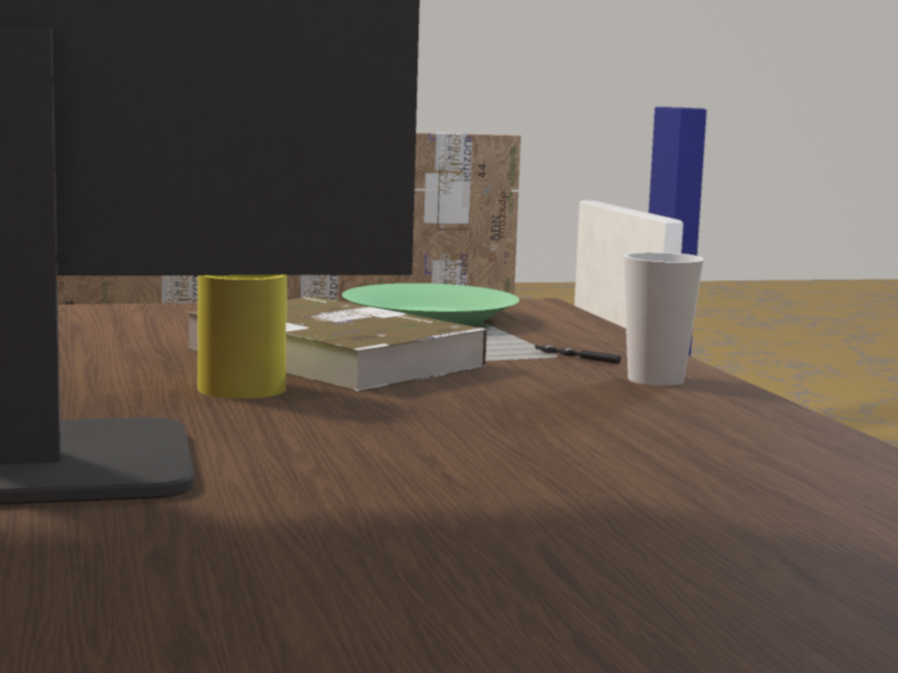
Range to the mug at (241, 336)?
1.078 m, roughly.
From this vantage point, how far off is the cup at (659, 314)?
Its depth is about 1.170 m.
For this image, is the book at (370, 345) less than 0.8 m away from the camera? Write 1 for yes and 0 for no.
0
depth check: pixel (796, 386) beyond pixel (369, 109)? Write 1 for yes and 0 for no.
1
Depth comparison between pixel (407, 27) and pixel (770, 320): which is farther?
Looks like pixel (770, 320).
